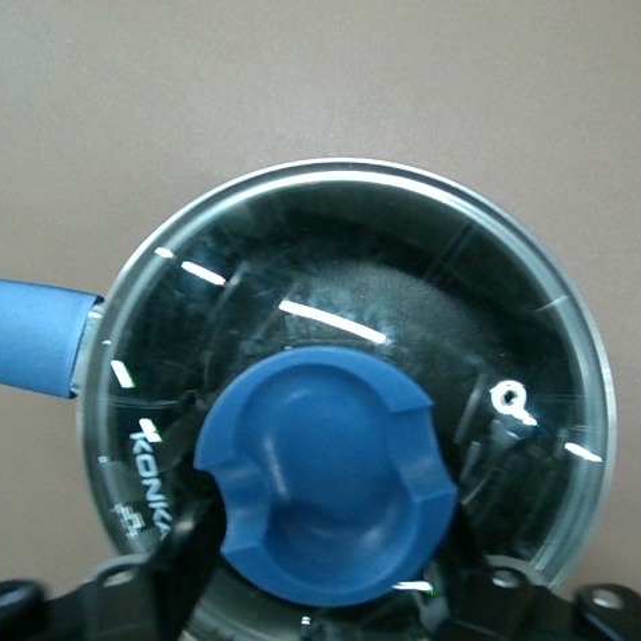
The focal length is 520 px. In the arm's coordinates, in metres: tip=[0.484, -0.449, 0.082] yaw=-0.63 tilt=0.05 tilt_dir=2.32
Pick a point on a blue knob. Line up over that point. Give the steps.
Blue knob: at (317, 444)
Where the gripper would land: (325, 521)
Gap right in the picture ~ 0.003 m
Gap up in the picture ~ 0.035 m
Picture right, in the arm's axes = (cos(yaw), sin(yaw)) = (cos(-0.63), sin(-0.63)) = (0.808, -0.589)
Picture up, in the arm's axes = (-sin(yaw), cos(yaw)) = (0.589, 0.808)
Move = gap right * picture right + gap up * picture up = 0.003 * (0.808, -0.589) + 0.035 * (0.589, 0.808) = (0.023, 0.027) m
Goal = tip + move = (0.484, -0.449) + (0.023, 0.027) = (0.507, -0.422) m
Distance to move = sqrt(0.023**2 + 0.027**2) = 0.035 m
Lined up already (within 0.02 m)? 0.035 >= 0.02, so no
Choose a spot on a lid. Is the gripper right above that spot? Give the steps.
Lid: at (375, 259)
Where the gripper would land: (325, 521)
Gap right in the picture ~ 0.017 m
Gap up in the picture ~ 0.083 m
Picture right, in the arm's axes = (cos(yaw), sin(yaw)) = (cos(-0.63), sin(-0.63)) = (0.808, -0.589)
Picture up, in the arm's axes = (-sin(yaw), cos(yaw)) = (0.589, 0.808)
Move = gap right * picture right + gap up * picture up = 0.017 * (0.808, -0.589) + 0.083 * (0.589, 0.808) = (0.063, 0.057) m
Goal = tip + move = (0.484, -0.449) + (0.063, 0.057) = (0.547, -0.392) m
Distance to move = sqrt(0.063**2 + 0.057**2) = 0.085 m
Lined up (within 0.02 m)? 0.085 >= 0.02, so no
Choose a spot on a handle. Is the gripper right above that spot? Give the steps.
Handle: at (8, 333)
Where the gripper would land: (325, 521)
Gap right in the picture ~ -0.109 m
Gap up in the picture ~ 0.060 m
Picture right, in the arm's axes = (cos(yaw), sin(yaw)) = (cos(-0.63), sin(-0.63)) = (0.808, -0.589)
Picture up, in the arm's axes = (-sin(yaw), cos(yaw)) = (0.589, 0.808)
Move = gap right * picture right + gap up * picture up = -0.109 * (0.808, -0.589) + 0.060 * (0.589, 0.808) = (-0.053, 0.113) m
Goal = tip + move = (0.484, -0.449) + (-0.053, 0.113) = (0.431, -0.336) m
Distance to move = sqrt((-0.053)**2 + 0.113**2) = 0.125 m
Lined up (within 0.02 m)? 0.125 >= 0.02, so no
